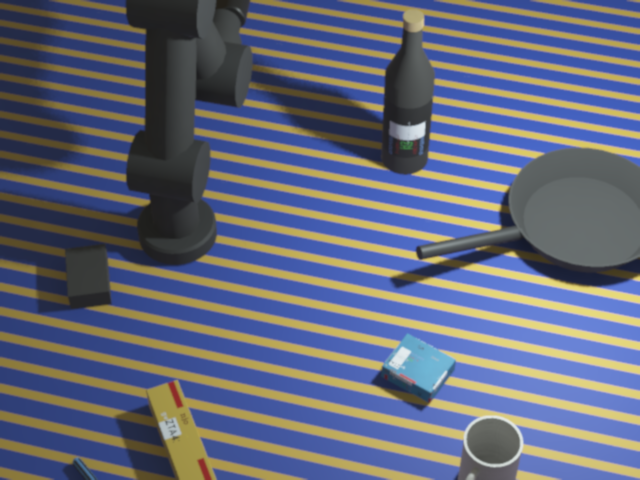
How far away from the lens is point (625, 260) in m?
2.09

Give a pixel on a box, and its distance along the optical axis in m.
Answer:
[88, 276], 2.040 m

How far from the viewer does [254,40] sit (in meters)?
2.41

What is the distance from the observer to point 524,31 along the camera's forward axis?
2421mm

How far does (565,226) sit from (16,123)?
910 millimetres

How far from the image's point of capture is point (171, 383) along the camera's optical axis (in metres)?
1.92

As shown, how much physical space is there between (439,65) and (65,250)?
28.68 inches

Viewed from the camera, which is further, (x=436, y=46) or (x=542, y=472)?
(x=436, y=46)

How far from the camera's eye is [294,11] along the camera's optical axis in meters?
2.46

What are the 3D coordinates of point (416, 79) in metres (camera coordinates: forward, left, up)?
(2.058, -0.144, 0.239)

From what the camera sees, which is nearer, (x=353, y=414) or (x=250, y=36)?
(x=353, y=414)

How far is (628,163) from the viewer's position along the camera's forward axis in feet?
7.11

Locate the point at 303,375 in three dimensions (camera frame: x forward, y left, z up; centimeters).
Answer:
(196.8, 2.3, -19.3)

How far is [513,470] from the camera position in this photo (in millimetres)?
1787

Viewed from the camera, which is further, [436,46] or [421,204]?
[436,46]

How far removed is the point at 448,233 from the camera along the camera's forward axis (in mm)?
2132

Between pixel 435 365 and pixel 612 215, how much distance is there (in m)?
0.42

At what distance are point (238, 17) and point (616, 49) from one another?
27.85 inches
